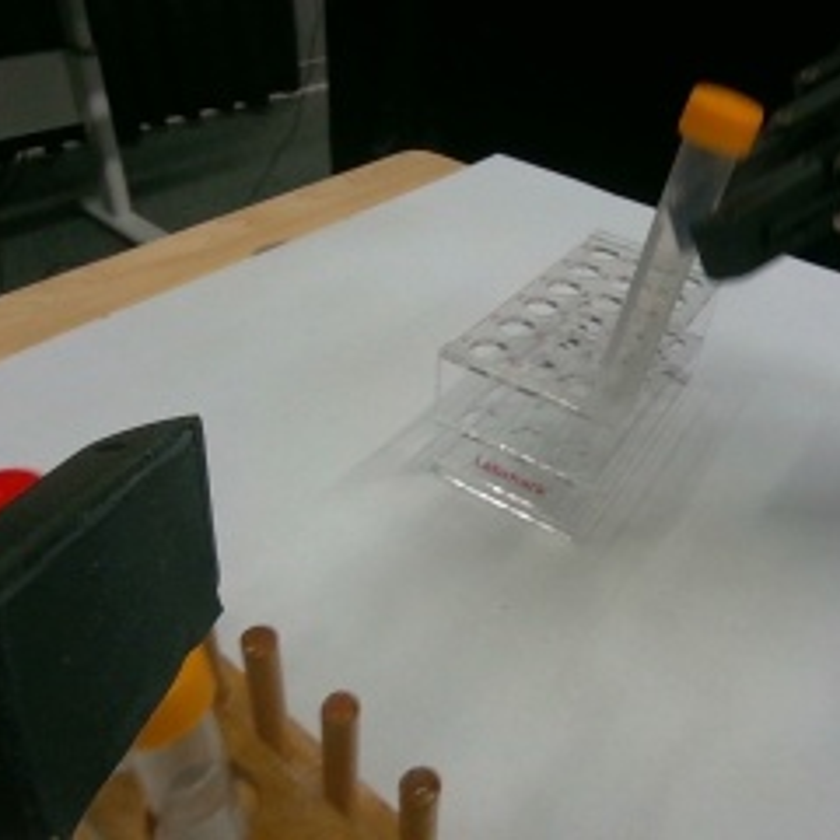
Give your best guess for how wide the orange cap seen at (719,120) is. Use centimeters. No need to be exact. Spell it out.
two centimetres

From this vantage point, how far off is the orange cap seen at (719,120) (centimeters)? No need to be exact. Spell it out.
twenty centimetres

